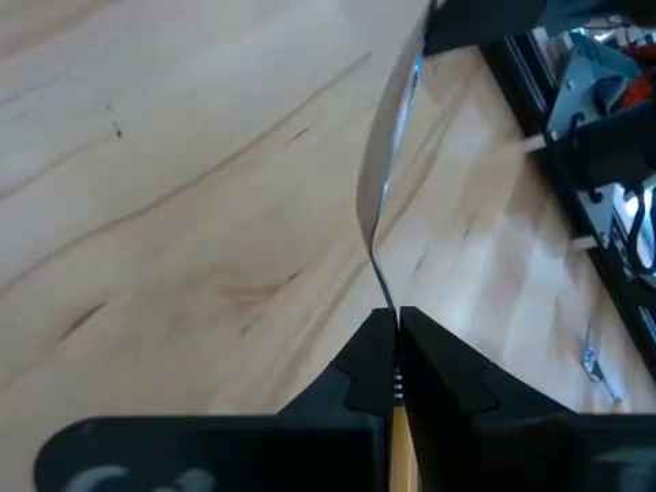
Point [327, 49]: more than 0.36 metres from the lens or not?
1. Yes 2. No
2
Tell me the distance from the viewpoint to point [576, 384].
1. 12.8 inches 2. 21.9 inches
1
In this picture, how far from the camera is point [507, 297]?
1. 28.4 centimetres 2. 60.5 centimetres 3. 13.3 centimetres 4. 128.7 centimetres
1
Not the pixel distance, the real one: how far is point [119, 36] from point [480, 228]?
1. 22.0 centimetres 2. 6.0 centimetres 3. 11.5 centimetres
1
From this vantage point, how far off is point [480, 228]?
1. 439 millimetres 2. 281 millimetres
2
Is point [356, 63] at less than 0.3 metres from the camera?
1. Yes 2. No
1
